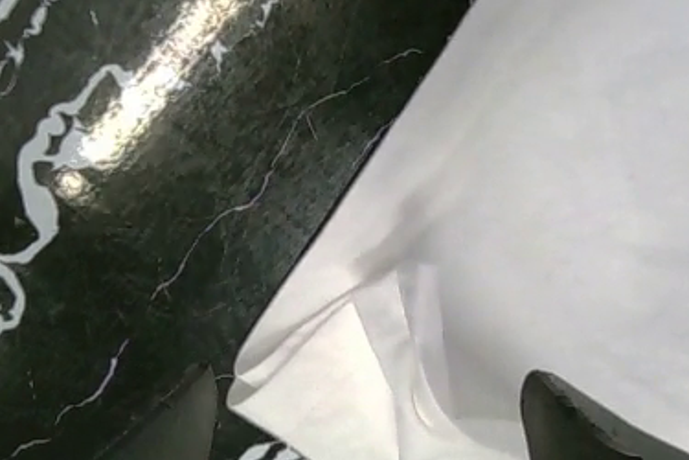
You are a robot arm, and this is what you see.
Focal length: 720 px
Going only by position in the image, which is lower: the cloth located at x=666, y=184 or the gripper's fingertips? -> the gripper's fingertips
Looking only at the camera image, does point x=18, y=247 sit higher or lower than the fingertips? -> higher
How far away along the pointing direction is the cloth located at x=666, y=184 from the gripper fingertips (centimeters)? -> 10.2
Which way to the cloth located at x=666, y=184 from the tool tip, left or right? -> right
